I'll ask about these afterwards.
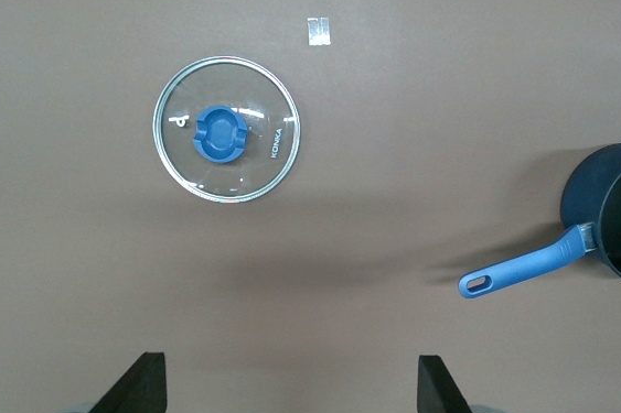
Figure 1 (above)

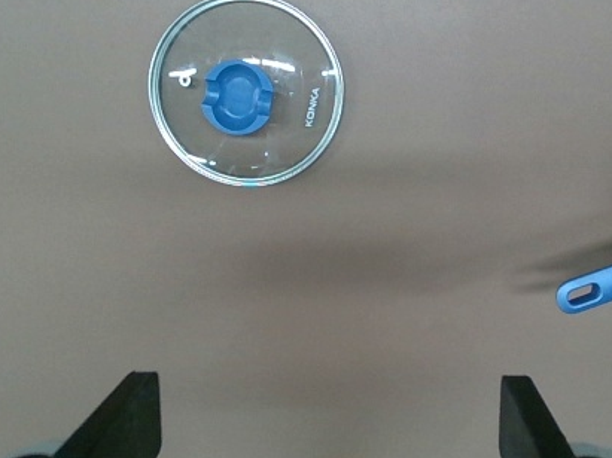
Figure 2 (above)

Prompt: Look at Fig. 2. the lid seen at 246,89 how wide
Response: 0.169 meters

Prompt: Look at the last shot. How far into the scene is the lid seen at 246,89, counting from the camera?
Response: 0.472 meters

